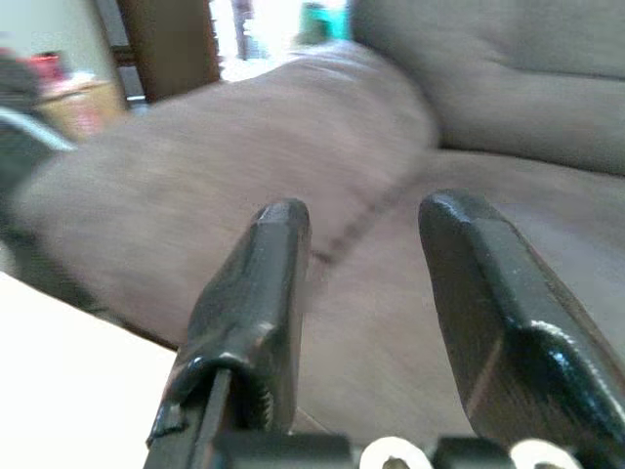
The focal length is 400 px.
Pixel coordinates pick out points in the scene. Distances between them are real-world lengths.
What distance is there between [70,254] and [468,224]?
0.335 meters

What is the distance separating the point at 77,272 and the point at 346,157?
36.4cm

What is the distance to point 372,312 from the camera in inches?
14.76

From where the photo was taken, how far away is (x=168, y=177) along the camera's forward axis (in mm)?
367

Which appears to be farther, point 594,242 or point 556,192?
point 556,192

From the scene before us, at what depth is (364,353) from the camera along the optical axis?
0.350 m

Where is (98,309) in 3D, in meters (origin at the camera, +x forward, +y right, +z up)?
(0.339, -0.184, -0.074)

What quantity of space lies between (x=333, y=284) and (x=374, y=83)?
407 mm

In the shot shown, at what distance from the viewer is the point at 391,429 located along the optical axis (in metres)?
0.318

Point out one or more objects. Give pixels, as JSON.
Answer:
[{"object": "sofa seat cushion", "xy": [509, 196]}]

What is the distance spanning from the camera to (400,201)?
51.6cm

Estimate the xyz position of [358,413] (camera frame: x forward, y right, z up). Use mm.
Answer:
(329, 41, -159)

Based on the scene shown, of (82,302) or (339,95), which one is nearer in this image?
(82,302)

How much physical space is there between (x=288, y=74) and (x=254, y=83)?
0.083 metres

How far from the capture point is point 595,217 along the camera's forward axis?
46.0 centimetres

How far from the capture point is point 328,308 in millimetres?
385

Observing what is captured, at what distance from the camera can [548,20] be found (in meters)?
0.572

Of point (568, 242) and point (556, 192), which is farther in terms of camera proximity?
point (556, 192)
